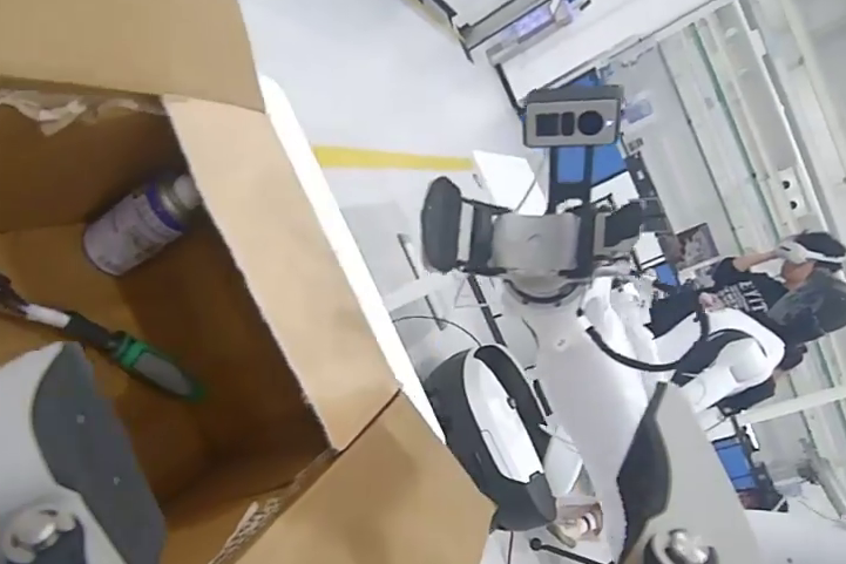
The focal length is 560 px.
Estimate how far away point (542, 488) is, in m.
2.036
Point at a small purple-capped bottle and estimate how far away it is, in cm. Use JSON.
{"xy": [143, 221], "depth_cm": 38.4}
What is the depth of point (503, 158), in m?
1.954
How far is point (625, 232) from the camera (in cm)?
32.9
